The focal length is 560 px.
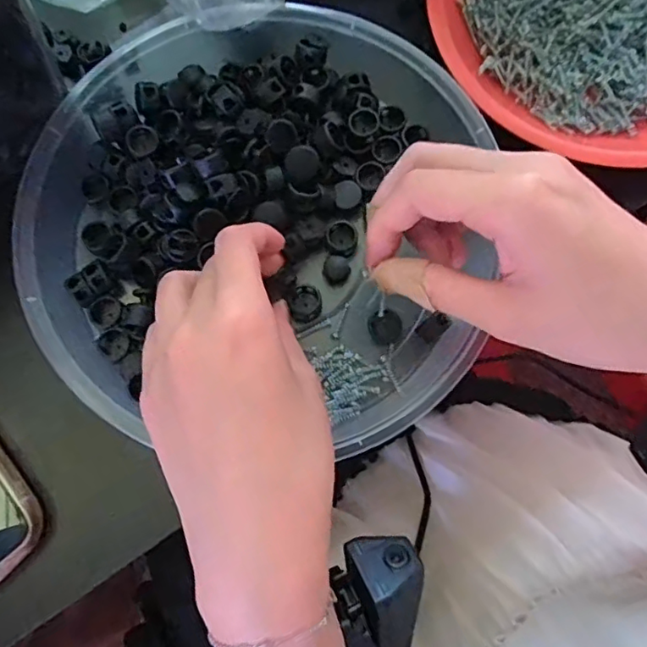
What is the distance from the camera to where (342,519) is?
45.7 centimetres

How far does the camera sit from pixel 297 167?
280 mm

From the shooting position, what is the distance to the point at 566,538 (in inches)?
13.37

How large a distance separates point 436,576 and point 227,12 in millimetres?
368

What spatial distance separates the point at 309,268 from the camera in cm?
30.8

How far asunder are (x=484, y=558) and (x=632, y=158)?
245mm

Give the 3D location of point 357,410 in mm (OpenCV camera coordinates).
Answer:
(16, 42, 279)

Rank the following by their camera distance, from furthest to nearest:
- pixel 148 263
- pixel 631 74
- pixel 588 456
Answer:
pixel 588 456
pixel 631 74
pixel 148 263

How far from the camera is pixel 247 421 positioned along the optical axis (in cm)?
20.0

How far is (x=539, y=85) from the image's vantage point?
31.5 cm

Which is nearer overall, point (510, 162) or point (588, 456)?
point (510, 162)

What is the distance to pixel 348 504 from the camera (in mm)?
468

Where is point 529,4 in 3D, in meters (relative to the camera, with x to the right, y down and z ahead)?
(0.116, -0.180, 0.314)

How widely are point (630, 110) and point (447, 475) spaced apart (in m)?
0.27

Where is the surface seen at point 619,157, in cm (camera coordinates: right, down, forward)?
(15.1, -8.6, 29.1)

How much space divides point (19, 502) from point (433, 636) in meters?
0.25

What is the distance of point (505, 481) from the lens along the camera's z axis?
1.313ft

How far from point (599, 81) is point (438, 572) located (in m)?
0.32

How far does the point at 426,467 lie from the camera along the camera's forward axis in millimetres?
459

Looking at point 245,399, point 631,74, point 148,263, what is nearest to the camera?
point 245,399

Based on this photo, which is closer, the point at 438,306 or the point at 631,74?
the point at 438,306

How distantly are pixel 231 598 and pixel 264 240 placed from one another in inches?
5.54
